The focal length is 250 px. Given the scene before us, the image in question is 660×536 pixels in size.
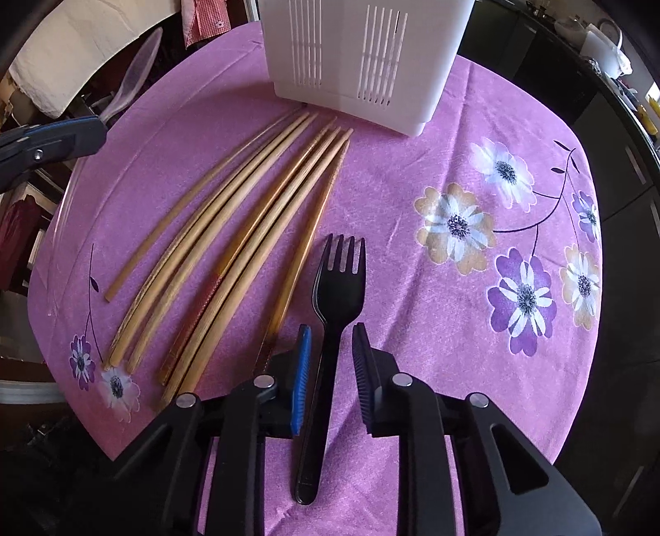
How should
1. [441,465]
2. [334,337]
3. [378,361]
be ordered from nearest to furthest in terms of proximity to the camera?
[441,465]
[378,361]
[334,337]

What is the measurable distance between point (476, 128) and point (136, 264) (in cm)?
30.6

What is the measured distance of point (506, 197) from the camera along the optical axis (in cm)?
15.5

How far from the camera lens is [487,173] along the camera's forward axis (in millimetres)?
162

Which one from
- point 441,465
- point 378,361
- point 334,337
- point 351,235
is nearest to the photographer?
point 441,465

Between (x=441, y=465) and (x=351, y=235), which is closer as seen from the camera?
(x=441, y=465)

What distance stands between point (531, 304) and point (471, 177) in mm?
103

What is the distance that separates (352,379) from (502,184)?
0.596 feet

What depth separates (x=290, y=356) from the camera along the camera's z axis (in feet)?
0.307

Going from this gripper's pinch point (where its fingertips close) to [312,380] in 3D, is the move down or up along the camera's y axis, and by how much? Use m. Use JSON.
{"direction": "down", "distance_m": 0.021}

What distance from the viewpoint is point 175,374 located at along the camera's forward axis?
12.6 cm

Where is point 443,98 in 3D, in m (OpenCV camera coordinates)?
(0.113, -0.170, 0.187)

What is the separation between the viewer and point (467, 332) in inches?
5.20

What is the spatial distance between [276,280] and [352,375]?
0.068 m

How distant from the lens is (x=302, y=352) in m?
0.096

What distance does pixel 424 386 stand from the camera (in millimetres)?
71

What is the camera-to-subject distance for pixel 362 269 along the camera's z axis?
0.447 feet

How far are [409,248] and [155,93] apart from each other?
14.11 inches

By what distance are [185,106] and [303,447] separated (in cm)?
31.1

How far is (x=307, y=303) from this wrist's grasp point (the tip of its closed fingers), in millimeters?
25

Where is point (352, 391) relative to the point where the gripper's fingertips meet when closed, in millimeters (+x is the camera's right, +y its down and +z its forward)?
(12, 28, -3)

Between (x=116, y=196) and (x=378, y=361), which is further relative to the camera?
(x=116, y=196)

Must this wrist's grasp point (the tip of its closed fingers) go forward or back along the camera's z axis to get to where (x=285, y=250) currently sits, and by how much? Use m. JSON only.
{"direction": "forward", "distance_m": 0.019}

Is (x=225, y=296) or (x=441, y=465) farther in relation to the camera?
(x=225, y=296)

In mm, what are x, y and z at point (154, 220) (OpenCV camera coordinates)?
(-131, -39, 158)

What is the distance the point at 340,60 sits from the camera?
123mm

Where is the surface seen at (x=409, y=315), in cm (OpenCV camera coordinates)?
(4.6, 2.4, 13.6)
